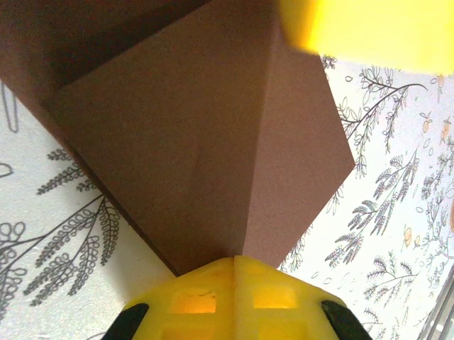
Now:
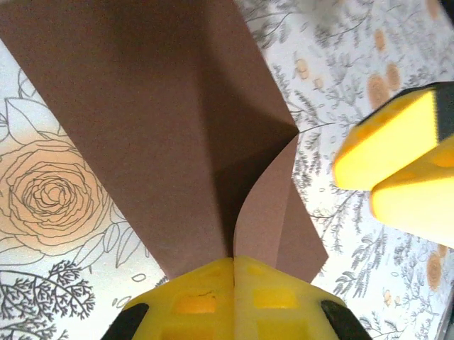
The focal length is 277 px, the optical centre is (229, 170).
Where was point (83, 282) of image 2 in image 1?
out of view
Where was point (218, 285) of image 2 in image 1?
on the gripper
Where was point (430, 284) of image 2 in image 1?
[452, 225]
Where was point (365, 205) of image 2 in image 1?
[400, 116]
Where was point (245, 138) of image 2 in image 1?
out of view
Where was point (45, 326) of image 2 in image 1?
out of view
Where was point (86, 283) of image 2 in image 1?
out of view
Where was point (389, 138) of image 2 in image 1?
out of view
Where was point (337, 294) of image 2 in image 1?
[352, 228]
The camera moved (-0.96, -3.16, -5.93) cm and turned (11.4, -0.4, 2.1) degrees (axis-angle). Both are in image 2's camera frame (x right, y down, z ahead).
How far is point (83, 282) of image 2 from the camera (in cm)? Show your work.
In image 1: out of view, so can't triangulate
Estimated depth: about 10.2 cm
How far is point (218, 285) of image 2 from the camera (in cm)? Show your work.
In image 1: it moves with the camera, so can't triangulate
Estimated depth: about 7.2 cm
